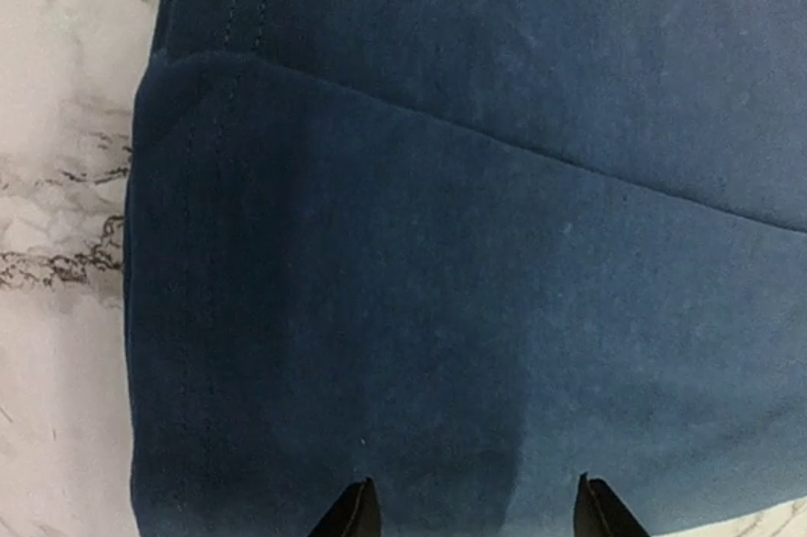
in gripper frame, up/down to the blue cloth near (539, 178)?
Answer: Offset is 5.2 cm up.
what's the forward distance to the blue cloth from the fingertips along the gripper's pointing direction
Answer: 4.7 cm in the pointing direction.
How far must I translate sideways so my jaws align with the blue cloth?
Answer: 1.4 cm to the right to line up with the blue cloth.
